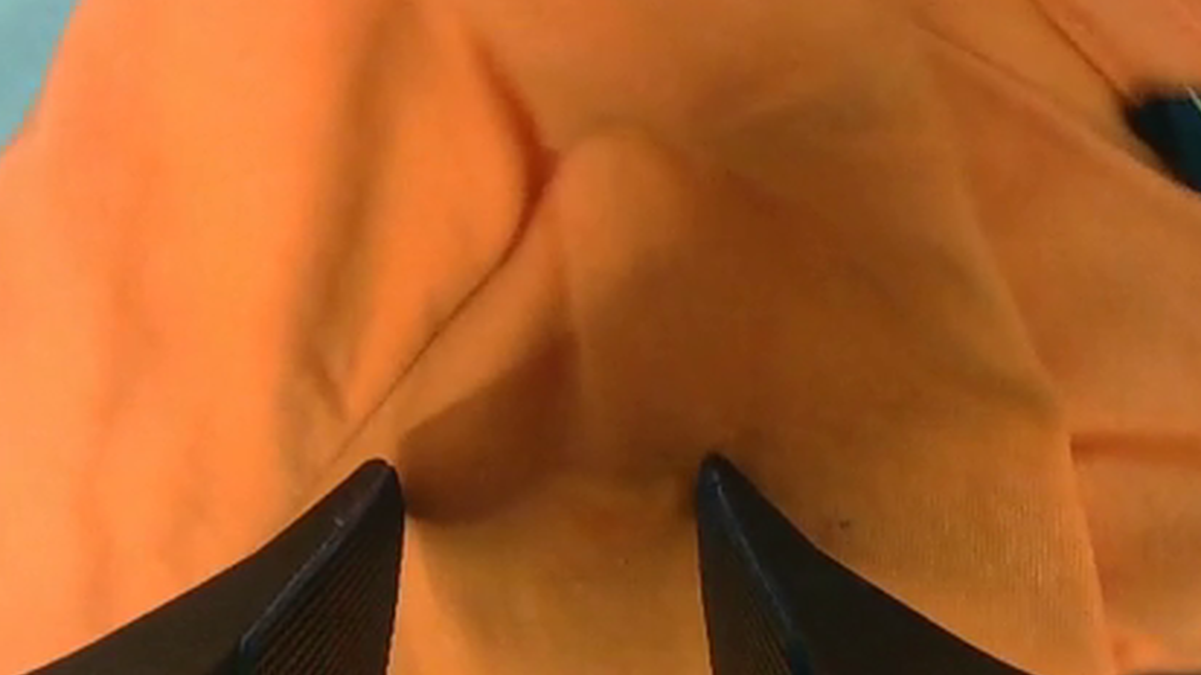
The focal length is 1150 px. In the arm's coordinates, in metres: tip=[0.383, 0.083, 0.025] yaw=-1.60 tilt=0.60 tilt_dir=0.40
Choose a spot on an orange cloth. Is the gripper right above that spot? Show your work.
Orange cloth: at (591, 71)
Going straight down, the gripper lands at: (566, 456)
Gap right in the image: about 0.002 m
Gap up in the image: about 0.052 m
Image right, in the arm's axes = (cos(yaw), sin(yaw)) = (cos(-1.60), sin(-1.60)) = (-0.029, -1.000)
Image up, in the arm's axes = (-sin(yaw), cos(yaw)) = (1.000, -0.029)
Move = gap right * image right + gap up * image up = 0.002 * (-0.029, -1.000) + 0.052 * (1.000, -0.029) = (0.052, -0.004) m
New position = tip + move = (0.383, 0.083) + (0.052, -0.004) = (0.435, 0.079) m
Distance to move = sqrt(0.052^2 + (-0.004)^2) = 0.052 m
Lined up (within 0.02 m)? 0.052 >= 0.02, so no
